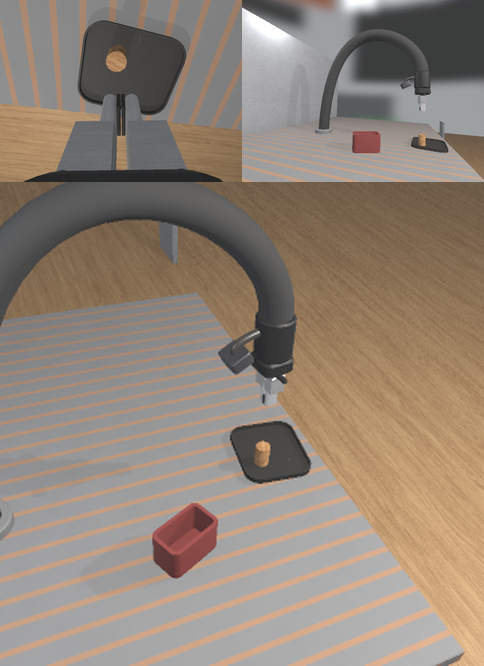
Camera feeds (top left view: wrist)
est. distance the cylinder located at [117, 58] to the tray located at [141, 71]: 0.064 m
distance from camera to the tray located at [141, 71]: 0.259 m
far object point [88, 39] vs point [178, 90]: Point [178, 90]
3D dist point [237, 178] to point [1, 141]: 2.158 m
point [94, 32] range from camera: 0.234 m
